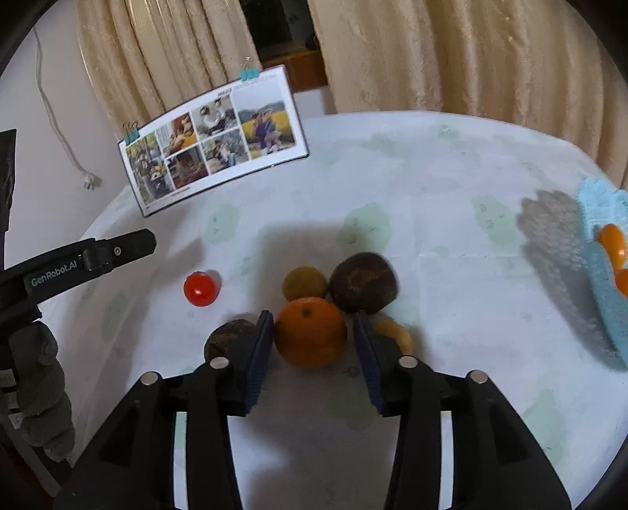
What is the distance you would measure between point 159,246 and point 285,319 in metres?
0.228

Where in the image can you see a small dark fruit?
(230, 337)

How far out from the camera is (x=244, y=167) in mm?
320

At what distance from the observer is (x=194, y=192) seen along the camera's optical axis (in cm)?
32.9

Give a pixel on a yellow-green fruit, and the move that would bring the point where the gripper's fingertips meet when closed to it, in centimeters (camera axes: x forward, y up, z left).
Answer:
(304, 283), offset (1.8, 2.1, 0.5)

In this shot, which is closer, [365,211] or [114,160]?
[365,211]

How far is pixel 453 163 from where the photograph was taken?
236 mm

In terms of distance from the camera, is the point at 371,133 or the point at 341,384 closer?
the point at 341,384

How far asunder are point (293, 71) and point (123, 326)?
2.283 ft

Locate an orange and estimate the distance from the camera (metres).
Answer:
(310, 332), 0.110 metres

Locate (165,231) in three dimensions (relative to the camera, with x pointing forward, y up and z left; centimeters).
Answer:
(27.9, 3.4, 19.5)

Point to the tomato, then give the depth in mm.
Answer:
(201, 289), 166 mm

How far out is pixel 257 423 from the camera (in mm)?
109

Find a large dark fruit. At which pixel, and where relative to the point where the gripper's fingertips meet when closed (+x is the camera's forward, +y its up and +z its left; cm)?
(363, 283), offset (0.6, 2.2, -2.9)

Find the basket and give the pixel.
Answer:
(601,283)

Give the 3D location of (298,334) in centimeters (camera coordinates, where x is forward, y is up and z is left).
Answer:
(11.1, -3.7, 0.6)

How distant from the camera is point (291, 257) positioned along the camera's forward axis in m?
0.191

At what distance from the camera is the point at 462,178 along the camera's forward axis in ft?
0.702

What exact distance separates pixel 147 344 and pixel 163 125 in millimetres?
306

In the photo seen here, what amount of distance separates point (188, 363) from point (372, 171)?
0.258m

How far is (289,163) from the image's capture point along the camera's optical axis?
317mm

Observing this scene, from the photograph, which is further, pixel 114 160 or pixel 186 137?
pixel 114 160

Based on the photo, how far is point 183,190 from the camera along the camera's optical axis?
0.325 meters
